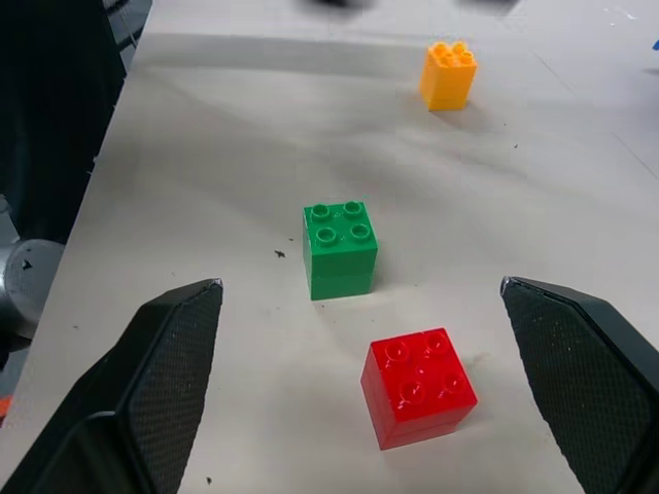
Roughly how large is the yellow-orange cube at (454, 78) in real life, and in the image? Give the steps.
Actual size ≈ 3.8 cm
Opposite edges: (423, 71), (472, 83)
Size in the image = sqrt((472 - 423)^2 + (83 - 71)^2) = 50 px
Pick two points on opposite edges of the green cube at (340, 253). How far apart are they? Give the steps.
Actual size ≈ 4.5 cm
Opposite edges: (336, 204), (345, 296)
Size in the image = sqrt((345 - 336)^2 + (296 - 204)^2) = 92 px
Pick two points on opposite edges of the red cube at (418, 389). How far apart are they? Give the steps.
Actual size ≈ 4.1 cm
Opposite edges: (405, 334), (430, 437)
Size in the image = sqrt((430 - 405)^2 + (437 - 334)^2) = 106 px
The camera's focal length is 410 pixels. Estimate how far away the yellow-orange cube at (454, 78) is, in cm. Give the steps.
Distance from the camera = focal length * actual size / size in the image = 410 * 3.8 / 50 = 31.2 cm
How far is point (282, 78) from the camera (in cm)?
33.2
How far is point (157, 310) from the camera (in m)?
0.074
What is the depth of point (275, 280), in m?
0.205
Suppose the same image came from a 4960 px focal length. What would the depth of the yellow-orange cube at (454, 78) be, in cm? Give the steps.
Distance from the camera = focal length * actual size / size in the image = 4960 * 3.8 / 50 = 377.0 cm
